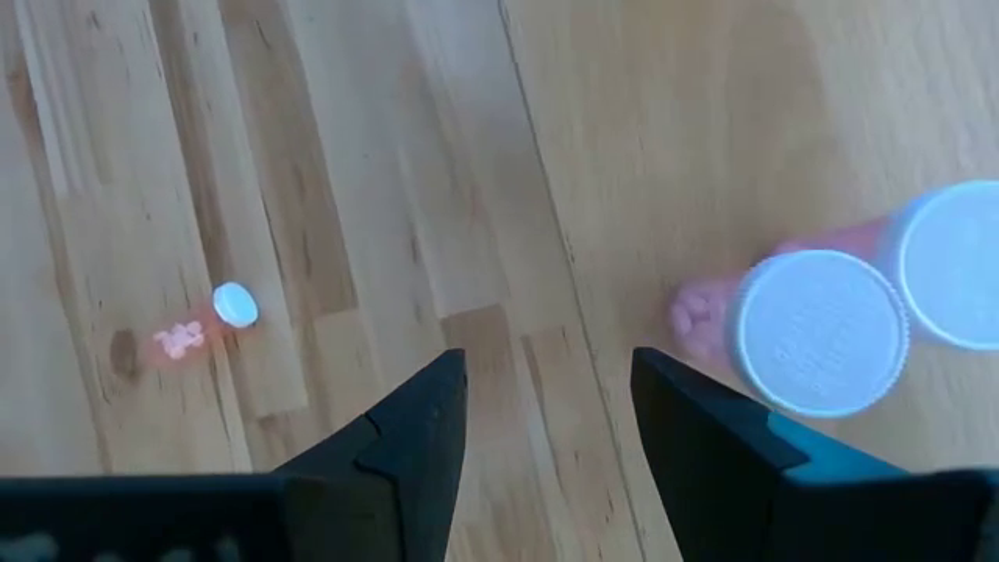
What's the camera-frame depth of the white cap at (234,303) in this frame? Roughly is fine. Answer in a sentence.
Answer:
It's about 290 millimetres away.
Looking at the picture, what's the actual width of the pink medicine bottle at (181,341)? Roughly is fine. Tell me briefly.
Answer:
Best guess: 25 millimetres.
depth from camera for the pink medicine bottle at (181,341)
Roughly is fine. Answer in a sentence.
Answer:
The camera is 304 millimetres from the pink medicine bottle at (181,341).
